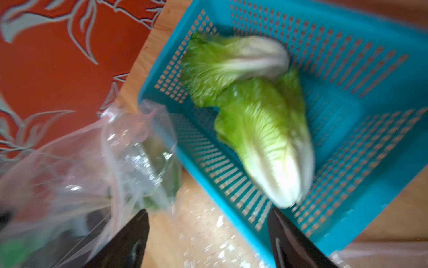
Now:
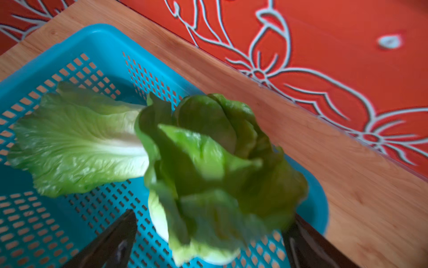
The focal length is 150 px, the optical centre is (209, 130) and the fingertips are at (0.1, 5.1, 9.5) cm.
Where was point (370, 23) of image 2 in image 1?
out of view
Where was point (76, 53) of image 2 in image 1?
[199, 10]
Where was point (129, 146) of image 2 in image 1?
[247, 61]
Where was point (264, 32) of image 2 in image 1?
out of view
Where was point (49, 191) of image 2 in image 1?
[199, 103]
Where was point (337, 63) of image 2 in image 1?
out of view
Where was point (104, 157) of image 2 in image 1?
[229, 74]
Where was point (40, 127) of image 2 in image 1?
[191, 61]
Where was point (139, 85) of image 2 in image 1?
[240, 25]
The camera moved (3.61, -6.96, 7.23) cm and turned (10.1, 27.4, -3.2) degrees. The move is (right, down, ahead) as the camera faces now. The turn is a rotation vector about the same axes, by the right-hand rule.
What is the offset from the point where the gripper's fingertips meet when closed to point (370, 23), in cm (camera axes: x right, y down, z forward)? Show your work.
Same point in image 1: out of view, so can't triangulate
Depth ~ 17.4 cm
Right of the camera ~ 18.8 cm
Down from the camera ~ -11.6 cm
Offset = (right, down, depth) - fingertips = (18.8, -11.6, 17.4) - (0.1, 5.1, 9.5) = (18.7, -16.7, 7.9) cm
Is that point where the fingertips would close? no
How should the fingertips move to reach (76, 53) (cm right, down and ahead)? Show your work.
Same point in image 1: (199, 10)
Lens distortion: small
Corrected for the turn = (199, 10) rotated by (-10.1, -27.4, 3.2) degrees = (131, 33)
Parallax in x = 131 - 76 = 55 px
Pixels from centre = 131 - 209 = -78 px
Depth = (focal length * move right - pixels from centre * move ahead) / parallax = (150 * 3.61 - (-78) * 7.23) / 55 = (541.5 - (-563.94)) / 55 = 1105.44 / 55 = 20.1 cm
Right of the camera ~ -17.8 cm
Down from the camera ~ -9.6 cm
Offset = (right, down, depth) - fingertips = (-17.8, -9.6, 20.1) - (0.1, 5.1, 9.5) = (-17.9, -14.7, 10.6) cm
Is that point where the fingertips would close? no
